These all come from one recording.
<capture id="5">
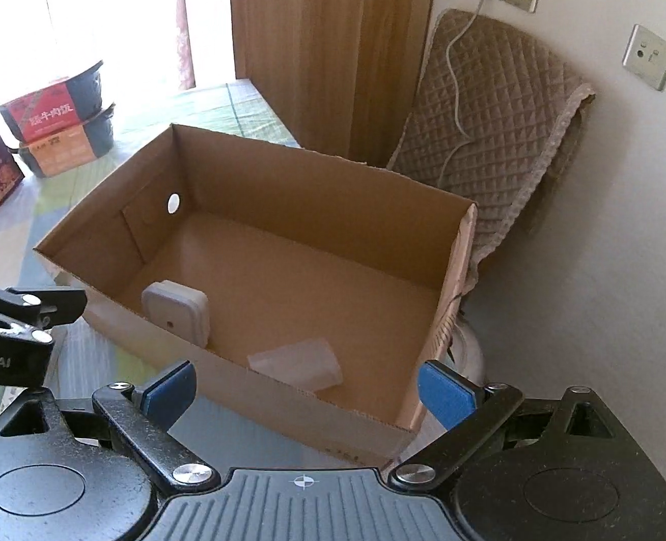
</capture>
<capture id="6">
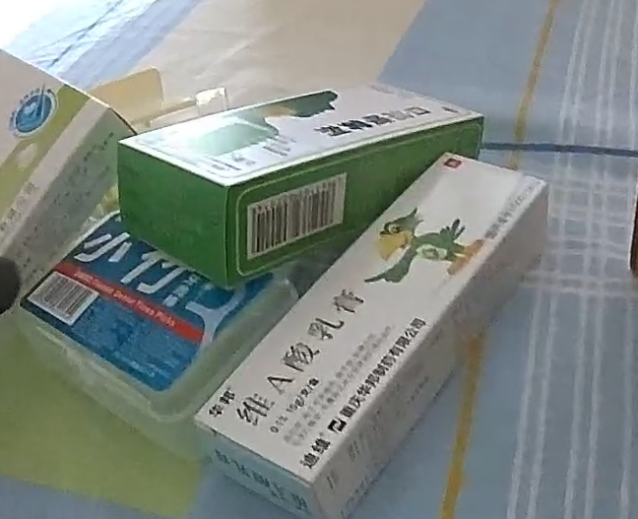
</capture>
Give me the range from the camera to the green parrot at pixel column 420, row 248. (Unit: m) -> 0.20 m.
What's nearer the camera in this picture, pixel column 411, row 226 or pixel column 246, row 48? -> Pixel column 411, row 226.
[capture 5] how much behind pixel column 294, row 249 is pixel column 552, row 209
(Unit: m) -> 0.26 m.
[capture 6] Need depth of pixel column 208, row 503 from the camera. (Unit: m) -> 0.18 m.
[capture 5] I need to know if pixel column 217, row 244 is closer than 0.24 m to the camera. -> No.
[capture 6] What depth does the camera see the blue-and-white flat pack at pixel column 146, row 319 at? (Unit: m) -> 0.19 m.
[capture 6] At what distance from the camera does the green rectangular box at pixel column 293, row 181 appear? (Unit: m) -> 0.20 m.
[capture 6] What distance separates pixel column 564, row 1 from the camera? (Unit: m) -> 0.35 m.
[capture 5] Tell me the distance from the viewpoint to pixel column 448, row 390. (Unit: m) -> 0.11 m.
